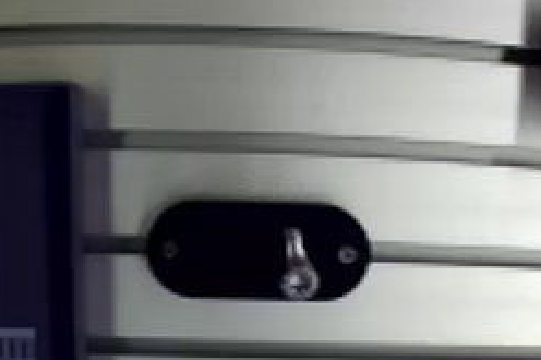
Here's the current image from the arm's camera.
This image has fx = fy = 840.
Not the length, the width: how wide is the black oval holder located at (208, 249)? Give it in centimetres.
4.6 centimetres

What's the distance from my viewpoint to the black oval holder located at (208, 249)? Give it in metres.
0.387 metres

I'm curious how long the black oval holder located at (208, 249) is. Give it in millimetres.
106 millimetres

